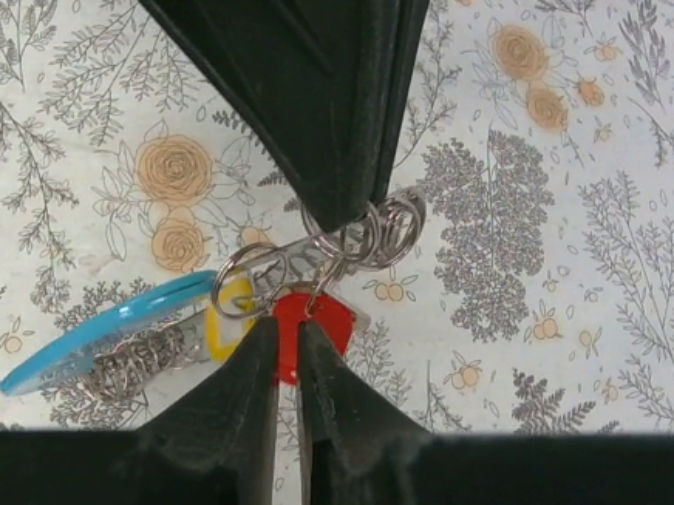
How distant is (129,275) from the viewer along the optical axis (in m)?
0.29

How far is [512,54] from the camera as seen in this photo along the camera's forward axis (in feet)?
1.30

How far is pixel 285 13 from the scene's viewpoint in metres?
0.12

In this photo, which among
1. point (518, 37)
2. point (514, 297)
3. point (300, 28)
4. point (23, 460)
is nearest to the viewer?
point (23, 460)

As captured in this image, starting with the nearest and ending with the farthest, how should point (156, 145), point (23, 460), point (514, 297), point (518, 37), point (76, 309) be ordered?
point (23, 460) → point (76, 309) → point (156, 145) → point (514, 297) → point (518, 37)

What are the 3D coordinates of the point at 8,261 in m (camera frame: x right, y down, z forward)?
(-0.155, 0.004, 0.273)

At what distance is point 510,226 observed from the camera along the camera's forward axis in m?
0.36

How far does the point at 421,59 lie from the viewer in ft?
1.23

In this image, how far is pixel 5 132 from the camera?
0.29 meters

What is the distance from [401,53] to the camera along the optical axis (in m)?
0.13

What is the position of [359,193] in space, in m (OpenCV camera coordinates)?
(0.005, -0.013, 0.133)

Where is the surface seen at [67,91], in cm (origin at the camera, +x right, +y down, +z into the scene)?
(-13.9, -8.3, 30.2)

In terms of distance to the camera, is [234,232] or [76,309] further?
[234,232]

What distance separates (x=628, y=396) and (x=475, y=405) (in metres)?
0.10

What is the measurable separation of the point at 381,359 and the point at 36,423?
16.9 cm

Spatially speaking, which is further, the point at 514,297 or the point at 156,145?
the point at 514,297

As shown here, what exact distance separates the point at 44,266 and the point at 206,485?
26.7 cm

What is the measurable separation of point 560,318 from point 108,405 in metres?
0.25

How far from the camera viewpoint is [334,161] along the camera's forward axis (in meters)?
0.13

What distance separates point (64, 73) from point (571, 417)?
33.0cm

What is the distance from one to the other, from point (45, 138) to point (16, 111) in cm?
2.0

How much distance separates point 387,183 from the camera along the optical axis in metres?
0.14

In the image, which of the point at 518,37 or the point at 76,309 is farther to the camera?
the point at 518,37
